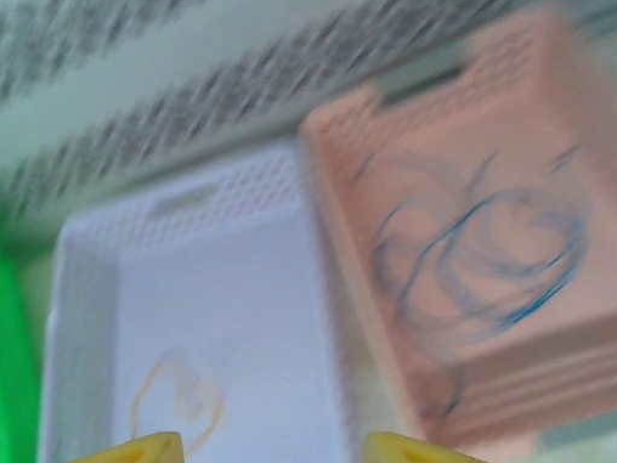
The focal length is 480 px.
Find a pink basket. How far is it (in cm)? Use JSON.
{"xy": [491, 203], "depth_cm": 40.0}
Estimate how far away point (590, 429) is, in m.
0.324
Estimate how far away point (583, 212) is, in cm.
37.0
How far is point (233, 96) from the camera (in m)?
0.472
